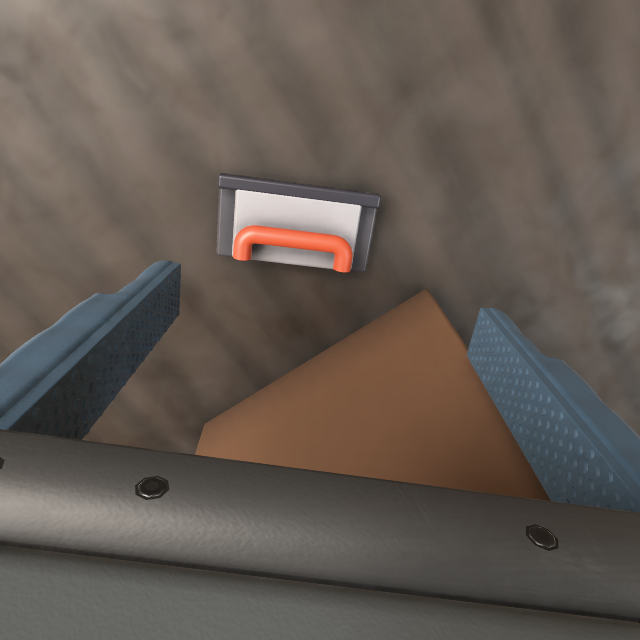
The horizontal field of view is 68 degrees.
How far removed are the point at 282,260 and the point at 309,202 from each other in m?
0.037

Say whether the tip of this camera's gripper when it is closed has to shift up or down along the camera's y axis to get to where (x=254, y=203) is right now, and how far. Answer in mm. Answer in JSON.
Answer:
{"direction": "up", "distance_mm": 60}

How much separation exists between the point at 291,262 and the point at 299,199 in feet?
0.119

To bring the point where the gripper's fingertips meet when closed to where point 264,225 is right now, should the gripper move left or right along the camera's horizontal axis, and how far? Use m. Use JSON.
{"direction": "left", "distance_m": 0.035}

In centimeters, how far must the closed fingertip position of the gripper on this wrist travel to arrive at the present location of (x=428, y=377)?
5.8

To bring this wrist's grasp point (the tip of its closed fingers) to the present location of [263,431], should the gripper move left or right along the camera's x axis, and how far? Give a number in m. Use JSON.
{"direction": "left", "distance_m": 0.036}

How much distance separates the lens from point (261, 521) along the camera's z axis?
67mm

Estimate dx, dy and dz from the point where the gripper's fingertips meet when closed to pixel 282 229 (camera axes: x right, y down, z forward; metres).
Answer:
(-0.024, -0.045, 0.049)

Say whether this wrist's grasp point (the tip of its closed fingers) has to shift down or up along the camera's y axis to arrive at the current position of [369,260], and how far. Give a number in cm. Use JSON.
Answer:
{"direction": "up", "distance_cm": 3.2}

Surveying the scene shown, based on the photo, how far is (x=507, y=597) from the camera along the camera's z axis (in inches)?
2.44

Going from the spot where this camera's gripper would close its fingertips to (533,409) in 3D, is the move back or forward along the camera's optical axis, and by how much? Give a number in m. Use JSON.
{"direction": "back", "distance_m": 0.060}

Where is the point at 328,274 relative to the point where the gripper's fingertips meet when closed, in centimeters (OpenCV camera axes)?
(0.2, -2.4, 8.5)

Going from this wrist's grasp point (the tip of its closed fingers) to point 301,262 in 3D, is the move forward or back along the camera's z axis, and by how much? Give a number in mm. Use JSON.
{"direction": "forward", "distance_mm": 68}

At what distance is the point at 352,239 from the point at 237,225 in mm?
65

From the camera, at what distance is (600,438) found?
121mm

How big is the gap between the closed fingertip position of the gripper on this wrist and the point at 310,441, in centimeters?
7.3

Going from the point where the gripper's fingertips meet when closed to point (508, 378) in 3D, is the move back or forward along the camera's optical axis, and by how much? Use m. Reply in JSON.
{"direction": "back", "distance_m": 0.040}

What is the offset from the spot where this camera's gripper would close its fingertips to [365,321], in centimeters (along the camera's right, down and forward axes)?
(2.6, 0.5, 9.9)

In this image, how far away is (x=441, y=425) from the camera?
193mm

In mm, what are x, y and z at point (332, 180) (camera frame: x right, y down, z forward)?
(7, -79, 270)
